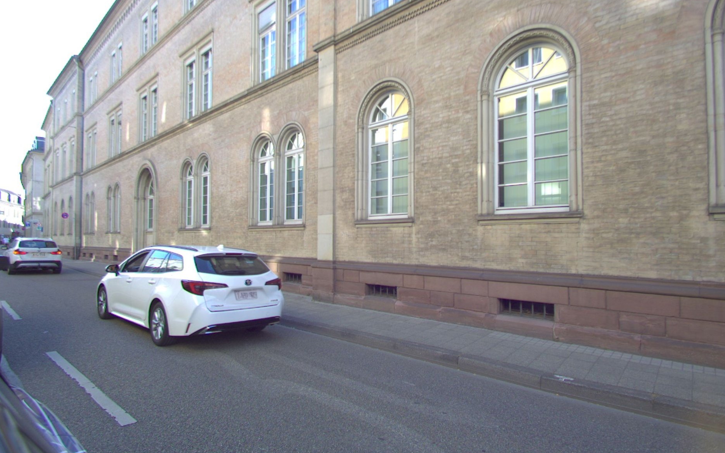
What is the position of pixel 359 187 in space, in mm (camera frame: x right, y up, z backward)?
(-61, 815, -8373)

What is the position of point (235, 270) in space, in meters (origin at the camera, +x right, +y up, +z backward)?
(-1.67, -0.57, -5.08)

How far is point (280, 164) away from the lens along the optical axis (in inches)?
435

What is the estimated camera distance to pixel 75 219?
26811 mm

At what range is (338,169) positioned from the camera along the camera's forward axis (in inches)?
347

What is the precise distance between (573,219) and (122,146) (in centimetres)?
2272

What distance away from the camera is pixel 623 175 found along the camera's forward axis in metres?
5.19

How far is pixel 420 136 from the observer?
7368 millimetres

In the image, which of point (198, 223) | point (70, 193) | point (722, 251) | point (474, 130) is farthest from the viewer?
point (70, 193)

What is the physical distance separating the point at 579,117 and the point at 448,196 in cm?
229

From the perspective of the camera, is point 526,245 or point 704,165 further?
point 526,245

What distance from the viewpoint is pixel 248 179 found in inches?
472

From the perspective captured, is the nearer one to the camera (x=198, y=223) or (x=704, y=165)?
(x=704, y=165)

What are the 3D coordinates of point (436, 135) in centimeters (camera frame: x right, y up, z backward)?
(136, 162, -713)

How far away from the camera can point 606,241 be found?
5308 mm

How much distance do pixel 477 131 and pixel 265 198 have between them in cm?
738

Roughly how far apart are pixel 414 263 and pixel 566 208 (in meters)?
2.73

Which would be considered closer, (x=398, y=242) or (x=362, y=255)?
(x=398, y=242)

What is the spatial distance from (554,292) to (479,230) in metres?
1.48

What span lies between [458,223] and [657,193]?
2.77 m

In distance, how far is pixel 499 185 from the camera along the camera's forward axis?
6.53m

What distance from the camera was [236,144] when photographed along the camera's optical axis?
12.6 m

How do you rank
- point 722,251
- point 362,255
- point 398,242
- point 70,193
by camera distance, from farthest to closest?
point 70,193
point 362,255
point 398,242
point 722,251
